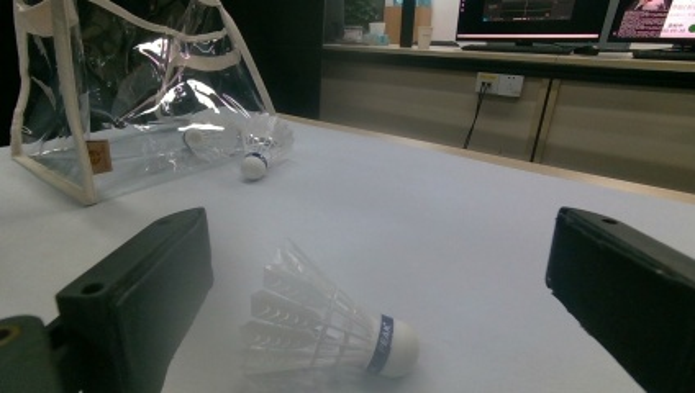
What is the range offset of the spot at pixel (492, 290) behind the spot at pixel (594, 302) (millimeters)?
150 millimeters
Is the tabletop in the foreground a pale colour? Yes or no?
Yes, it is
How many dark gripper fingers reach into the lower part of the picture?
Two
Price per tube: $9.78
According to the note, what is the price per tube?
$9.78
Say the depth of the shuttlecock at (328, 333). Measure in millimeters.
166 millimeters
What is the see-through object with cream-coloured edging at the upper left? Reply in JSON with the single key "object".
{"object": "clear plastic bag"}
